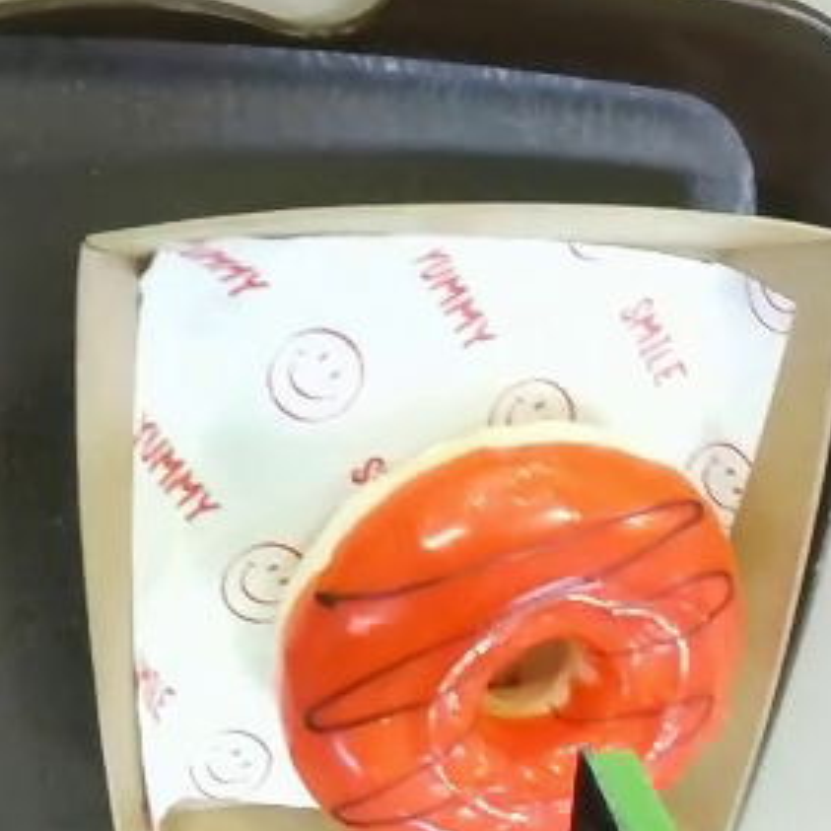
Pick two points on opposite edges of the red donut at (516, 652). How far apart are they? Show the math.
True size ≈ 8.9 cm
Edges: (302, 782), (710, 510)
Size in the image = √((710 - 302)² + (782 - 510)²) = 490 px
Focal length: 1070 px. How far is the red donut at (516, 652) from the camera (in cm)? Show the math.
Distance from the camera = focal length · true size / size in the image = 1070 · 8.9 / 490 = 19.4 cm
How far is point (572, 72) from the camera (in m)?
0.192
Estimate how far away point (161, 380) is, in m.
0.169
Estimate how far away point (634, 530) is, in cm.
17.6
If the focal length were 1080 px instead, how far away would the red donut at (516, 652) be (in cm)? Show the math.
Distance from the camera = focal length · true size / size in the image = 1080 · 8.9 / 490 = 19.6 cm
